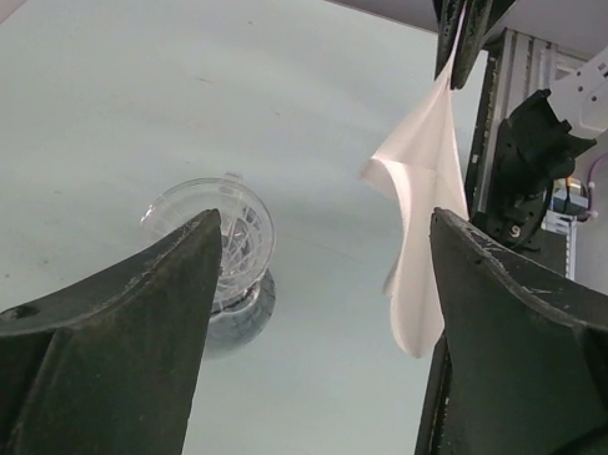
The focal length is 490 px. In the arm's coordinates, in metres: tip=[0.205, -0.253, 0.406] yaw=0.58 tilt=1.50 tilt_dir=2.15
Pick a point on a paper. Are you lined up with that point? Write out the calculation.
Paper: pixel (415, 167)
Where the gripper would land, going straight down: (286, 415)
Error right in the picture ≈ 0.029 m
Error up in the picture ≈ 0.018 m
Picture right, in the arm's axes = (cos(yaw), sin(yaw)) = (cos(0.58), sin(0.58)) = (0.836, 0.548)
Picture up, in the arm's axes = (-sin(yaw), cos(yaw)) = (-0.548, 0.836)
Move = error right * picture right + error up * picture up = 0.029 * (0.836, 0.548) + 0.018 * (-0.548, 0.836) = (0.014, 0.031) m
New position = tip + move = (0.205, -0.253) + (0.014, 0.031) = (0.219, -0.222) m
Distance to move = sqrt(0.014^2 + 0.031^2) = 0.034 m
Lined up (within 0.02 m)? 0.034 >= 0.02, so no
